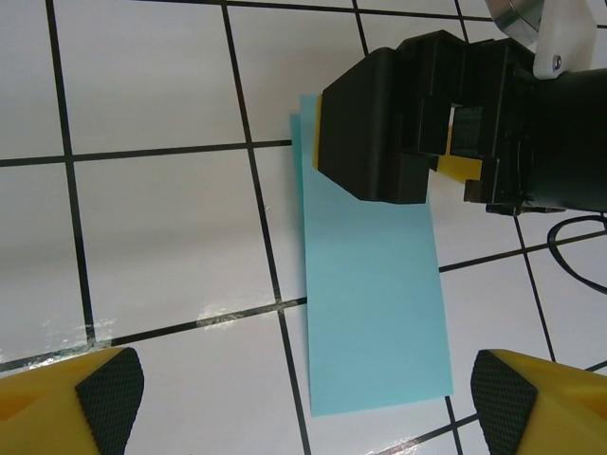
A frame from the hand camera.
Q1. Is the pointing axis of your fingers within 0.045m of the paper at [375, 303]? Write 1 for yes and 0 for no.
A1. 0

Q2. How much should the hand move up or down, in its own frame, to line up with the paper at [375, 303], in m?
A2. 0.077 down

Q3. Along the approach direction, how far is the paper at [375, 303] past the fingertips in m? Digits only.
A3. 0.126

